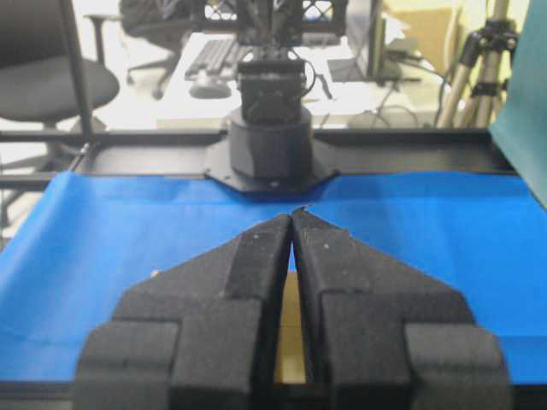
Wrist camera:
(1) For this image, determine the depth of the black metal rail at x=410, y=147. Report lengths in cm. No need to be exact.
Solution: 91
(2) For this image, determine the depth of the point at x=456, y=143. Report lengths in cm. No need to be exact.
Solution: 93
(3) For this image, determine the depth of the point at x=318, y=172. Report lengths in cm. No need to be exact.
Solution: 80
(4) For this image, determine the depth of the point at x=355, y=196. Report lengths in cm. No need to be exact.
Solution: 76
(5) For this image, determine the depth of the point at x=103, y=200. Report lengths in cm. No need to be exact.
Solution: 78
